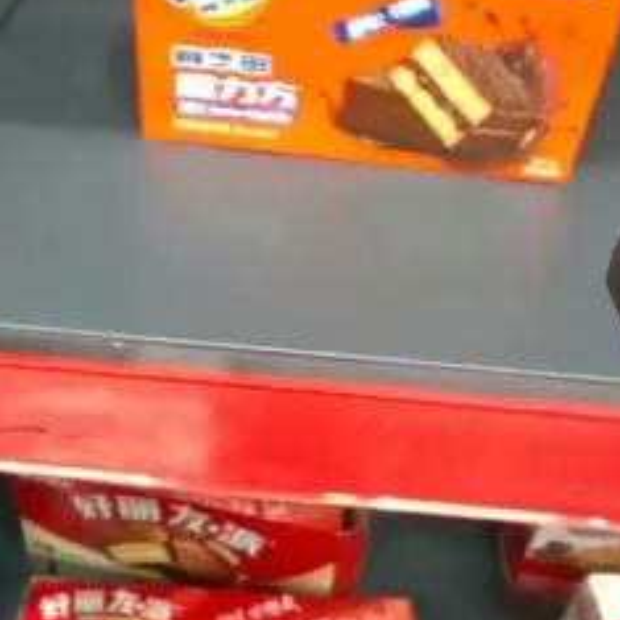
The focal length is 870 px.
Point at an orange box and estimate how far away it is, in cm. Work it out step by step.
Position in the image: (378, 22)
Opposite edges: (135, 6), (614, 43)
Apparent size = sqrt((614 - 135)**2 + (43 - 6)**2) = 480 px
True size ~ 17.1 cm
Distance from the camera = focal length * true size / apparent size = 870 * 17.1 / 480 = 31.0 cm
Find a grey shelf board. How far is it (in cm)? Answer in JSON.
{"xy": [156, 251], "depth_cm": 30.7}
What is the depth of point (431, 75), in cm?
31.9
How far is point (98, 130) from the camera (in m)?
0.369
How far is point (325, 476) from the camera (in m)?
0.269
